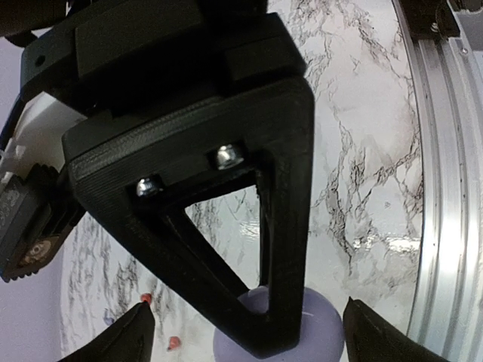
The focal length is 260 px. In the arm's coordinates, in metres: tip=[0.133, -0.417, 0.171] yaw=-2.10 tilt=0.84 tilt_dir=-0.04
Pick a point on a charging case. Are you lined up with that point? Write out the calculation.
Charging case: pixel (317, 332)
Spot straight below the gripper: (248, 318)
Offset right in the image: about 0.029 m
Offset up in the image: about -0.002 m
Image right, in the arm's axes = (cos(yaw), sin(yaw)) = (cos(-2.10), sin(-2.10)) = (-0.505, -0.863)
Image up, in the arm's axes = (-sin(yaw), cos(yaw)) = (0.863, -0.505)
Move = offset right * image right + offset up * image up = 0.029 * (-0.505, -0.863) + (-0.002) * (0.863, -0.505) = (-0.016, -0.024) m
Target = tip + move = (0.133, -0.417) + (-0.016, -0.024) = (0.117, -0.441) m
Length of the move = sqrt((-0.016)^2 + (-0.024)^2) = 0.029 m
Lined up (within 0.02 m)? 0.029 >= 0.02, so no
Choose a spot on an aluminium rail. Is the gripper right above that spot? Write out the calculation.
Aluminium rail: pixel (444, 226)
Spot straight below the gripper: (248, 318)
Offset right in the image: about 0.121 m
Offset up in the image: about 0.039 m
Image right, in the arm's axes = (cos(yaw), sin(yaw)) = (cos(-2.10), sin(-2.10)) = (-0.505, -0.863)
Image up, in the arm's axes = (-sin(yaw), cos(yaw)) = (0.863, -0.505)
Move = offset right * image right + offset up * image up = 0.121 * (-0.505, -0.863) + 0.039 * (0.863, -0.505) = (-0.027, -0.124) m
Target = tip + move = (0.133, -0.417) + (-0.027, -0.124) = (0.106, -0.541) m
Length of the move = sqrt((-0.027)^2 + (-0.124)^2) = 0.127 m
Lined up (within 0.02 m)? 0.127 >= 0.02, so no
